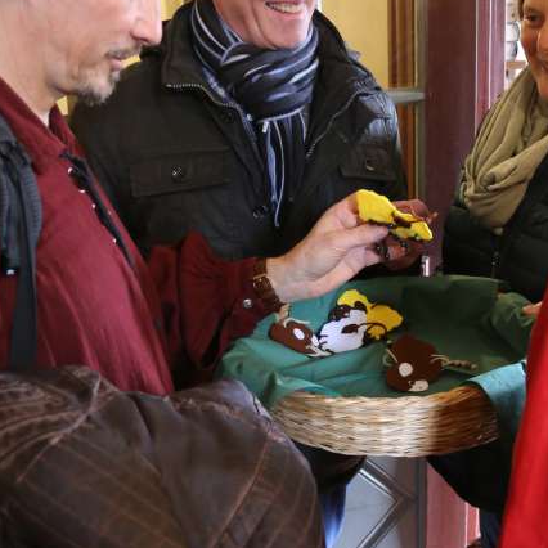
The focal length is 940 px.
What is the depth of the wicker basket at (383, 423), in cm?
110.4
